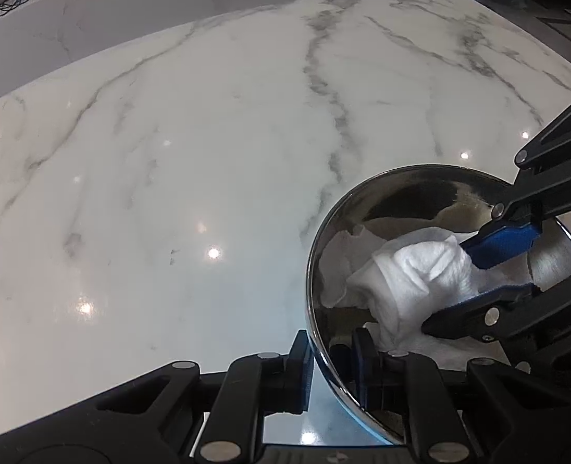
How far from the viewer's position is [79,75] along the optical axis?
36.3 cm

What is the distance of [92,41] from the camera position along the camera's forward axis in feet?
3.667

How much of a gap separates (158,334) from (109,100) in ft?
0.791

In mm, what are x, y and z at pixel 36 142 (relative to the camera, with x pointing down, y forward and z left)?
(-83, 299, 232)

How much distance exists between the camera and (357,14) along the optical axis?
44.2 centimetres

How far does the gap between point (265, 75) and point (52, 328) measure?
0.275 m

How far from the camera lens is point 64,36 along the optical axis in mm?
1050

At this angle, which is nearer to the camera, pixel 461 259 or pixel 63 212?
pixel 461 259

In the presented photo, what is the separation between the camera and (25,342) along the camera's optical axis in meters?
0.193

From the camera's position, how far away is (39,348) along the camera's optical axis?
0.627 ft

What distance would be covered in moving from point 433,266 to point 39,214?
0.874 feet

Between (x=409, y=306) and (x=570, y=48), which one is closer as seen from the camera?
(x=409, y=306)

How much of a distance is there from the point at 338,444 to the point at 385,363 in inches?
3.42

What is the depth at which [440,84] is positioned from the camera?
13.53 inches

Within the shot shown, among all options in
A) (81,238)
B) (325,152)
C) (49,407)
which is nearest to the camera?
(49,407)

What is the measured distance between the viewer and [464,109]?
320 mm

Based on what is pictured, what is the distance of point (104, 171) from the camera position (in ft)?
0.891

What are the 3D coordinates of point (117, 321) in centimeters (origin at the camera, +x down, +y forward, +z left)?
(4.9, 20.3, 9.7)

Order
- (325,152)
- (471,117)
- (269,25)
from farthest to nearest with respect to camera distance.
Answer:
(269,25)
(471,117)
(325,152)

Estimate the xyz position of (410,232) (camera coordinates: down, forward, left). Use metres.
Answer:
(0.000, 0.175, -0.058)

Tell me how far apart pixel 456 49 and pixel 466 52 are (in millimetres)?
12

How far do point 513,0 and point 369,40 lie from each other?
1.957 metres

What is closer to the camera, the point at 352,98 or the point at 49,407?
the point at 49,407
